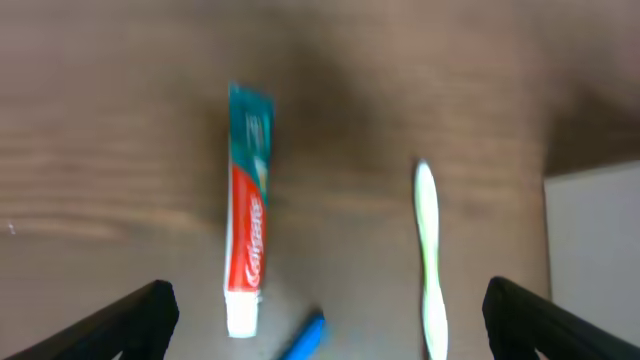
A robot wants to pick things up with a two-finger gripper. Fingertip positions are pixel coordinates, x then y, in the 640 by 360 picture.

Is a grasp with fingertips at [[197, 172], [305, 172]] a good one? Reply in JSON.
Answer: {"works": true}

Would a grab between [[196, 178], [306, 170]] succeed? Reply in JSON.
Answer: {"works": true}

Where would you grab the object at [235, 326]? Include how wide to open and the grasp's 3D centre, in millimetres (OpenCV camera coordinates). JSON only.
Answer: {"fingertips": [[215, 206], [285, 206]], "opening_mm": 44, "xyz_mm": [-45, 16, 205]}

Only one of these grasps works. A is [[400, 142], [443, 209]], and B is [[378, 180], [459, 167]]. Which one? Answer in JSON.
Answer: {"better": "B", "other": "slips"}

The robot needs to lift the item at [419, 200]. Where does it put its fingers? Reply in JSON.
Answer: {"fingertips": [[401, 199], [444, 190]]}

